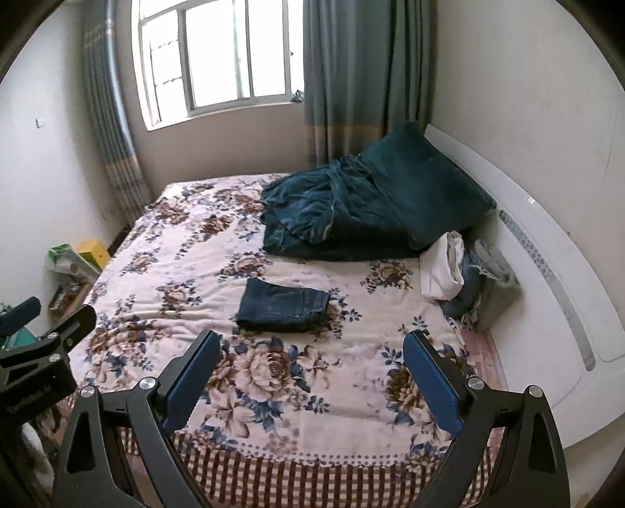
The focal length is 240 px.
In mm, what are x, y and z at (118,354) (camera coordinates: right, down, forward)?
(-735, 346, 658)

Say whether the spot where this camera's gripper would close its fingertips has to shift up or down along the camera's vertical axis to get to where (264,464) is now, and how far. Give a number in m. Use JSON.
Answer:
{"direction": "down", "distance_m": 0.492}

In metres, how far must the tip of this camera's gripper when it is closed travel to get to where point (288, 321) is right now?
0.654

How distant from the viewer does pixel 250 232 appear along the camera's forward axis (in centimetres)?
115.4

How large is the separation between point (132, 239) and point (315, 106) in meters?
1.464

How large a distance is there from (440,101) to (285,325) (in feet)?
5.343

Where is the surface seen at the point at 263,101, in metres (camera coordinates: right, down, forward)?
(-0.361, -1.277, 1.545)

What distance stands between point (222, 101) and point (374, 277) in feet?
5.857

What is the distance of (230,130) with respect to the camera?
158.5 centimetres

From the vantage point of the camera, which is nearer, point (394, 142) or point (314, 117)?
point (394, 142)

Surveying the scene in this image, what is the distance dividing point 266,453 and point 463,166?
4.804 feet

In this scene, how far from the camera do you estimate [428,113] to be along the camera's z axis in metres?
1.319

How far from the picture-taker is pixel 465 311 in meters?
0.763

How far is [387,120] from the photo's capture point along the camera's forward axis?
1.418 metres

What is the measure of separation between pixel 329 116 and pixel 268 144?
1.714 feet

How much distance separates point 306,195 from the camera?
1128 millimetres

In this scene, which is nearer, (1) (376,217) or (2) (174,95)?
(1) (376,217)

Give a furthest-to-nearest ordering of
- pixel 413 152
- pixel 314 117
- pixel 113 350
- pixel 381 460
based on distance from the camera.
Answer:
pixel 314 117, pixel 413 152, pixel 113 350, pixel 381 460

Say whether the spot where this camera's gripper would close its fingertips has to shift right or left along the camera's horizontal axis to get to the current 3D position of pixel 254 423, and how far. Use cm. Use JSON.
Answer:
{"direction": "left", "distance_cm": 15.7}

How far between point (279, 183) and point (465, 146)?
3.422 ft

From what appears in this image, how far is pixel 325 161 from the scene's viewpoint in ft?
5.476

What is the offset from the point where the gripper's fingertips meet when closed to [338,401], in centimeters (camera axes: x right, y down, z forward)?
(8.1, 35.4, 47.9)

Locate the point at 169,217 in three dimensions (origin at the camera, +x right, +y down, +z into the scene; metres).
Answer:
(-0.873, -0.293, 1.300)

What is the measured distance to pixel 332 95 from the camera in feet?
4.322

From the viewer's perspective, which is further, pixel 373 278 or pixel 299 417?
pixel 373 278

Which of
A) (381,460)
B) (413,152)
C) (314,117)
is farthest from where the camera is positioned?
(314,117)

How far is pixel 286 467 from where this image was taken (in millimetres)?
462
